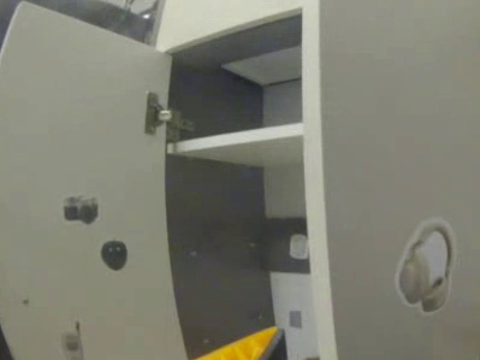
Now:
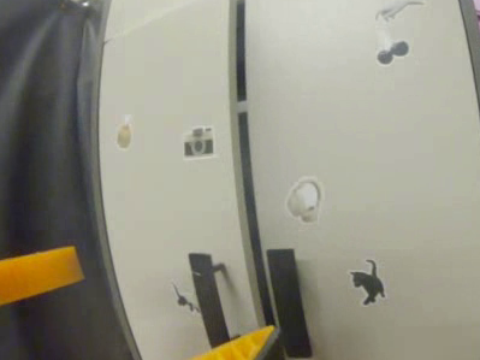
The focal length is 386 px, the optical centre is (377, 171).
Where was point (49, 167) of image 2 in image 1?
hidden
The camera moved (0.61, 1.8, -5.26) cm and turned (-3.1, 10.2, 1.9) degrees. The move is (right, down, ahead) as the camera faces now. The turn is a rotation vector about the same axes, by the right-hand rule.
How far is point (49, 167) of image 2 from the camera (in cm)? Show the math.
In image 1: hidden, so can't triangulate
Estimated depth ~ 67.0 cm
